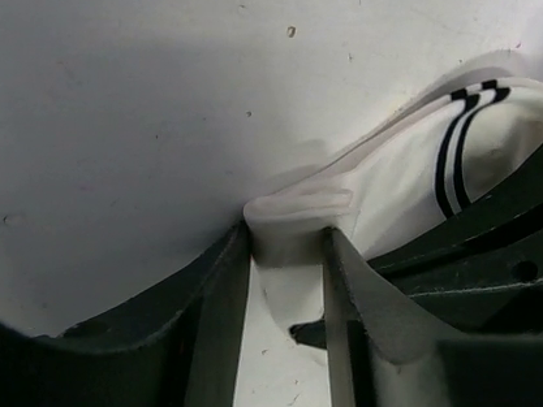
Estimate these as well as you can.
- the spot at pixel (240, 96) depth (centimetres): 12
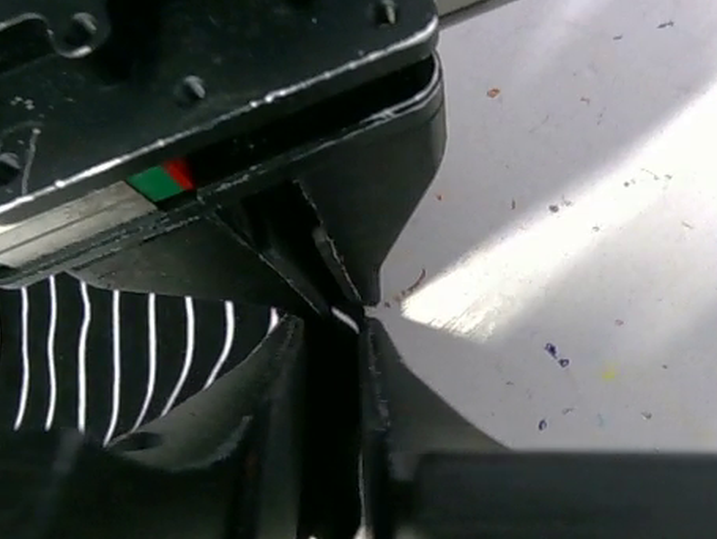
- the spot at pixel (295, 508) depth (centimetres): 12
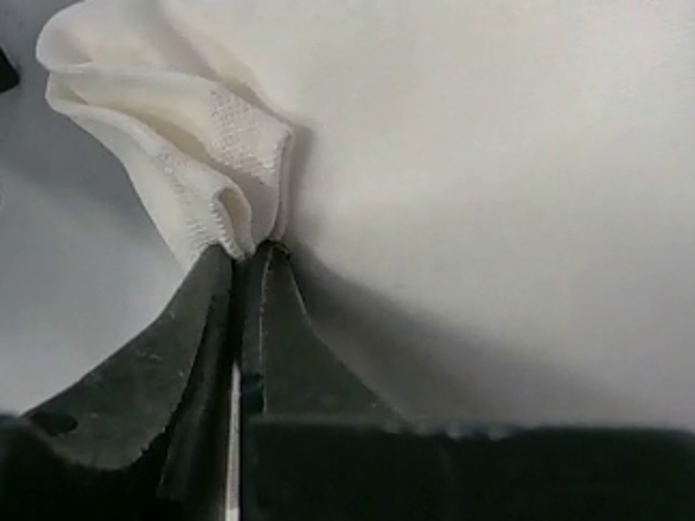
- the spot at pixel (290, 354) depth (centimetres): 10
